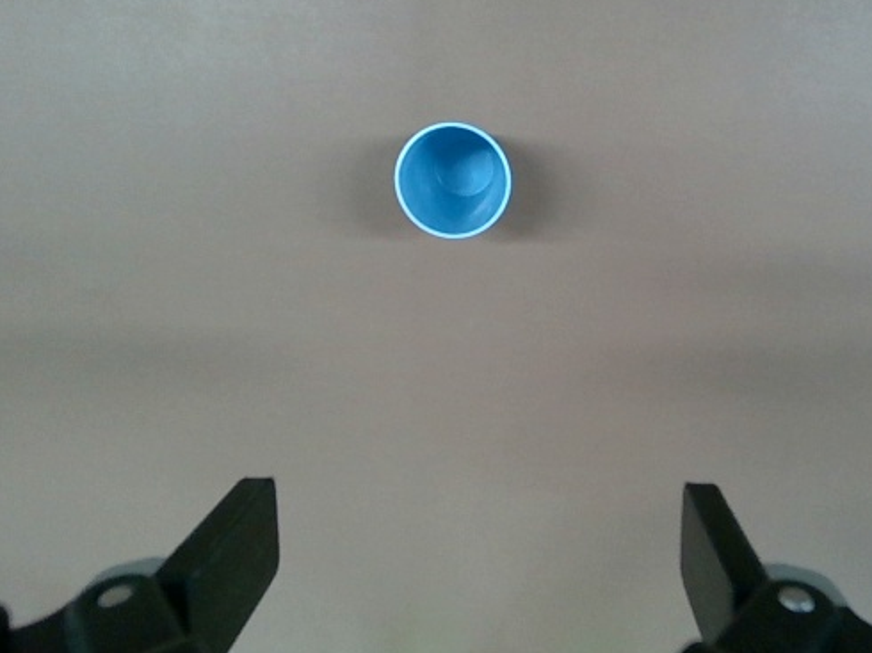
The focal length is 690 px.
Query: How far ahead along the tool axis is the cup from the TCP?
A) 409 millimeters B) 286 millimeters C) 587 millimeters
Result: A) 409 millimeters
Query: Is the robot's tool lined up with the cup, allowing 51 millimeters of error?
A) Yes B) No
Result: B) No
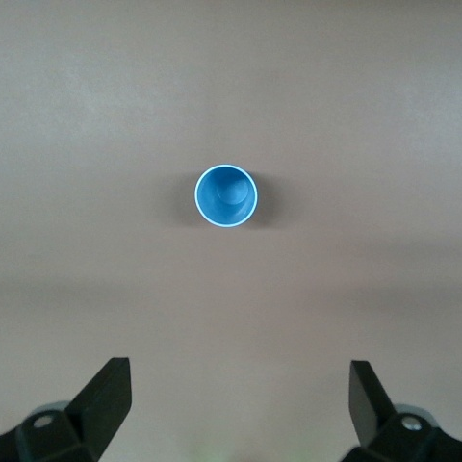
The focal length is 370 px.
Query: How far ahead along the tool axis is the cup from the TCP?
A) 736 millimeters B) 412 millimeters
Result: B) 412 millimeters
